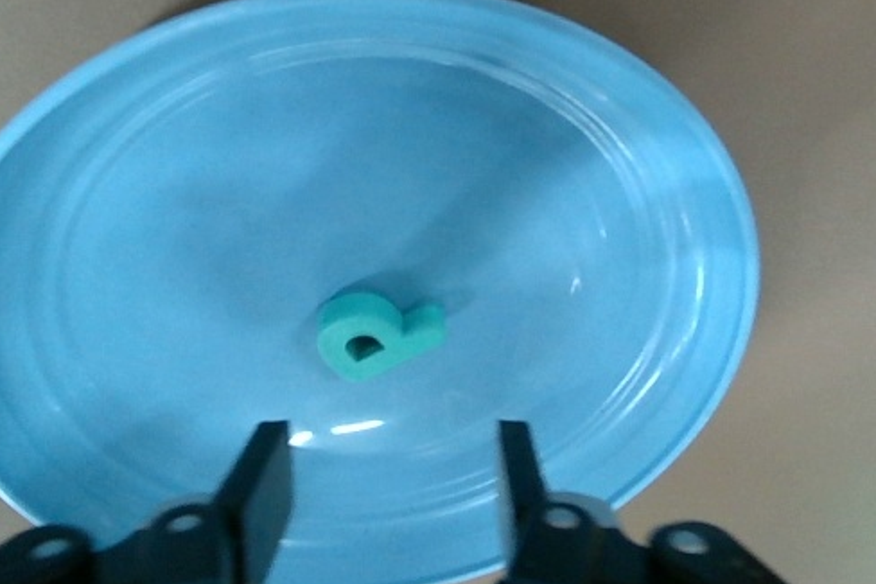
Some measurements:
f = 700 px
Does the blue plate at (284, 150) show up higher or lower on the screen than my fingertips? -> higher
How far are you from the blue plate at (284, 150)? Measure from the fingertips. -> 3 inches
